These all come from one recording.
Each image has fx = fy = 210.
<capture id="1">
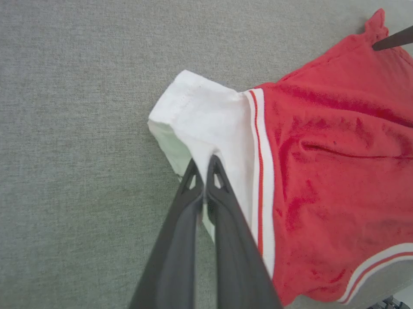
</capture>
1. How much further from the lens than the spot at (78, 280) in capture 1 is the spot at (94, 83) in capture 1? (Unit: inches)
1
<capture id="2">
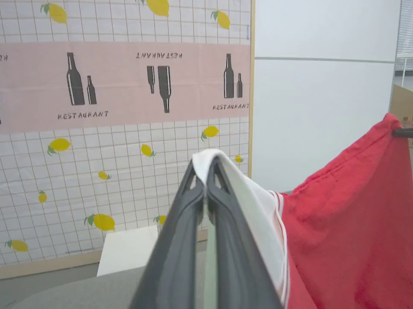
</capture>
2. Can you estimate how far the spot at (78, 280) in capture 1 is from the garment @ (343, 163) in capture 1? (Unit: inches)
9
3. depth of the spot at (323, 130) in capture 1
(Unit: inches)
7
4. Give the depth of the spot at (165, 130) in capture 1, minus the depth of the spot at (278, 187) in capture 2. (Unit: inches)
-47
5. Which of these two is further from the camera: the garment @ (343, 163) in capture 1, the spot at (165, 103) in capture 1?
garment @ (343, 163) in capture 1
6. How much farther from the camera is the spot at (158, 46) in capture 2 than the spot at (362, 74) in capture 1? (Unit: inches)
20
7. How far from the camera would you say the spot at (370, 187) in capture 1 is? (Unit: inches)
8
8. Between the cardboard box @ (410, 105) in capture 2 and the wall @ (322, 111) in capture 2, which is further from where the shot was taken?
cardboard box
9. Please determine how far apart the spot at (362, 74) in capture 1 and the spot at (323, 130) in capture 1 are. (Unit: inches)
5
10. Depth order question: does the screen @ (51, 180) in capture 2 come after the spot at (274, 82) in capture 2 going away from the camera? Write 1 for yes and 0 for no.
0
